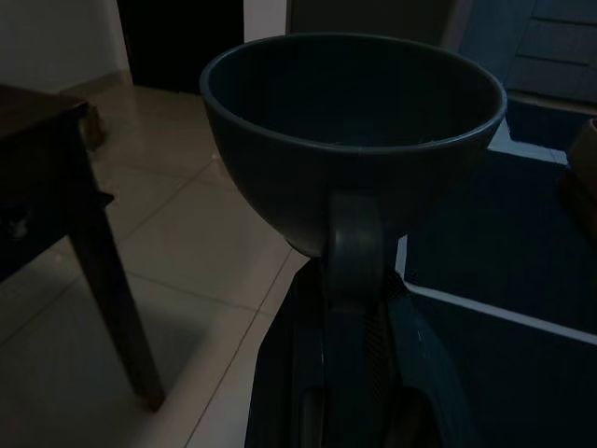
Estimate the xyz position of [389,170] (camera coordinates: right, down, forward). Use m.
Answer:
(0.020, -0.011, 0.082)

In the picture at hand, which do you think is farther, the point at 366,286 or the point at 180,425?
the point at 180,425

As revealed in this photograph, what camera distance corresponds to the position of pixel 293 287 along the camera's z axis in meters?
0.091

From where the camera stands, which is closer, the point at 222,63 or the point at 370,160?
the point at 370,160

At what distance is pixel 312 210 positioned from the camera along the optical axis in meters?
0.093

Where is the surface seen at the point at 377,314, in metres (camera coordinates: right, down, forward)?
(0.017, 0.020, 0.081)

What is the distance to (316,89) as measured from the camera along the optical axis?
15.6 centimetres

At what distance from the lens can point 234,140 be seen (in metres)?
0.092

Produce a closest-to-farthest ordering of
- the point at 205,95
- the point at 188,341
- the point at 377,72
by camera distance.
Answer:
the point at 205,95, the point at 377,72, the point at 188,341

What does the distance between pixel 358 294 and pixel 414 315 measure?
0.016 metres

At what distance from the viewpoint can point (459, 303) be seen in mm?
1004

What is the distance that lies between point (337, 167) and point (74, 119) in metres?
0.429

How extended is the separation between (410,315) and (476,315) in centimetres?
102.3

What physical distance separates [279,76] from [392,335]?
0.110 m

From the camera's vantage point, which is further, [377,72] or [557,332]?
[557,332]

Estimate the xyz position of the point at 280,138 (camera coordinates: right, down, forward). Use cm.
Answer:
(-0.4, -1.7, 8.1)

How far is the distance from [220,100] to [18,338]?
98.5 cm

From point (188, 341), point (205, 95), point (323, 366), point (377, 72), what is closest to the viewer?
point (323, 366)

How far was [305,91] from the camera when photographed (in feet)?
0.507

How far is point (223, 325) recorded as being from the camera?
0.913m

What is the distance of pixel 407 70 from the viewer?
14.7cm

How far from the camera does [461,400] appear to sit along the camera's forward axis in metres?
0.067
